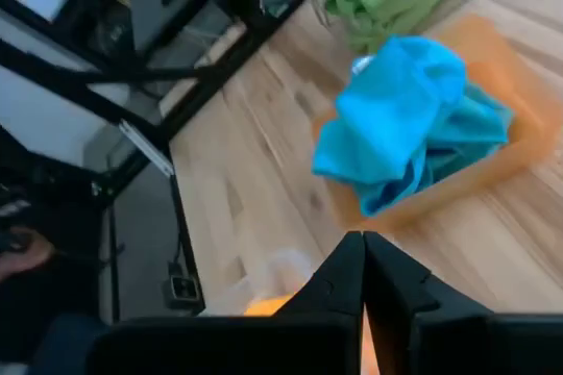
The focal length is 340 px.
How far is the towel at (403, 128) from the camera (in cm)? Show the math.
True size: about 17.5 cm
Edge pixels: (347, 182), (465, 69)
Size in pixels = sqrt((465 - 347)^2 + (182 - 69)^2) = 163 px
Distance from the camera = focal length * true size / size in pixels = 340 * 17.5 / 163 = 36.5 cm
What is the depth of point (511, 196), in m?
0.36
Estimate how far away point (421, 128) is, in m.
0.33
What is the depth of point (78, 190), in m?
0.83
